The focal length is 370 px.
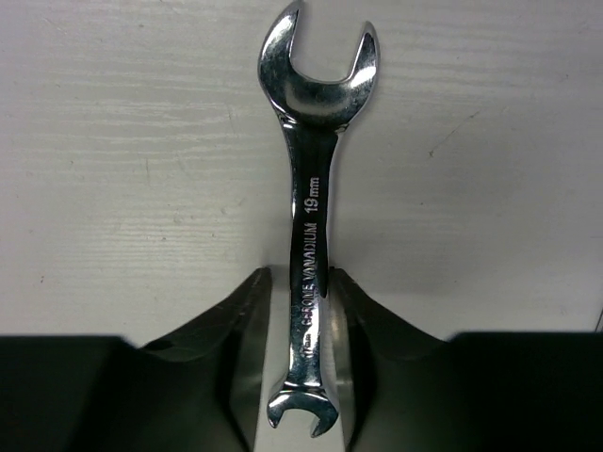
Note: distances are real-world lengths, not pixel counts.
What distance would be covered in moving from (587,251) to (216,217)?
14.4 centimetres

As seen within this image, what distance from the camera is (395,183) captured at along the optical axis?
13.3 cm

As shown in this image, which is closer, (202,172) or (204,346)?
(204,346)

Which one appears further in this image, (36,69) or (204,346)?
(36,69)

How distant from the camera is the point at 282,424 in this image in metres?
0.181

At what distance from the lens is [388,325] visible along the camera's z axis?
0.282 feet

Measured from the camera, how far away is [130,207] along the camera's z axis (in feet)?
0.455

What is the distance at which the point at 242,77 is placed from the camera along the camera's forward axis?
12.0 cm

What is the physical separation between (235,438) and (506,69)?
130 millimetres

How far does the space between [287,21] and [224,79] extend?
1.06 inches

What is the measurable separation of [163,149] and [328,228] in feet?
0.215

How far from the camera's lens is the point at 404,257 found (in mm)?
145

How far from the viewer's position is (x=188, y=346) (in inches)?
2.86

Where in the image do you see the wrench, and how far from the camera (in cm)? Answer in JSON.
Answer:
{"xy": [309, 235], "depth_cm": 13.7}

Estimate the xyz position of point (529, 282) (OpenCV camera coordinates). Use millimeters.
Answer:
(93, 24, 148)

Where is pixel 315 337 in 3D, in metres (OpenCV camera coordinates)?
(0.007, 0.046, 0.152)

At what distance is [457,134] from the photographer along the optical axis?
126mm

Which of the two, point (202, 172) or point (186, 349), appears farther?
point (202, 172)
